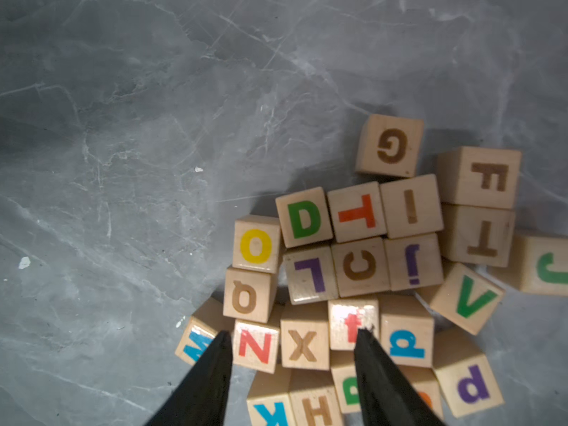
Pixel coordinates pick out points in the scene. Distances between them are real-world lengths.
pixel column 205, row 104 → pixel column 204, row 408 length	16.7 cm
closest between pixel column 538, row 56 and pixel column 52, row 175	pixel column 538, row 56
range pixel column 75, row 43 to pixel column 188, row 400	24.8 cm
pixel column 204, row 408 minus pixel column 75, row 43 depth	-10.5 cm
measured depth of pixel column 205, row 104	17.4 cm
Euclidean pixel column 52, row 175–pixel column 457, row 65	31.1 cm
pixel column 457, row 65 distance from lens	15.0 cm
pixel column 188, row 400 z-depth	6.7 cm
